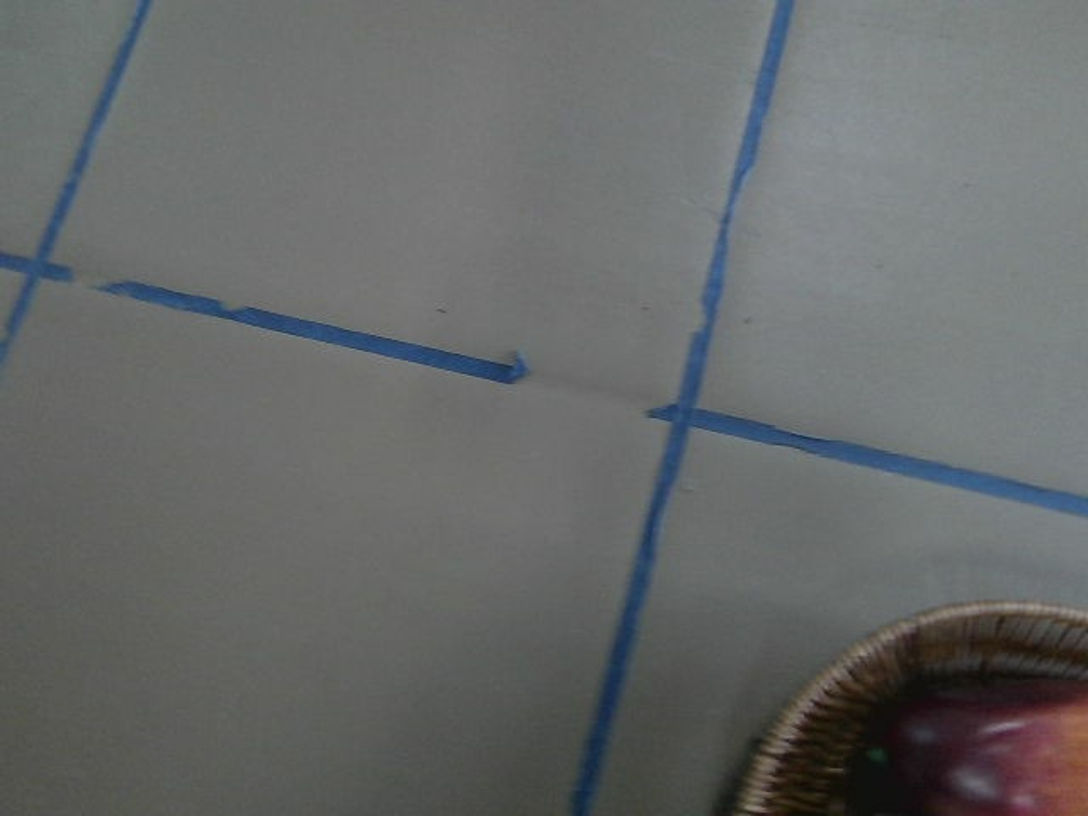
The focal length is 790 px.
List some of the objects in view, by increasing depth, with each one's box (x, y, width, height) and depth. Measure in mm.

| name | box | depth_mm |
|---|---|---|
| red apple | [882, 680, 206, 136] | 302 |
| brown wicker basket | [722, 602, 366, 214] | 341 |

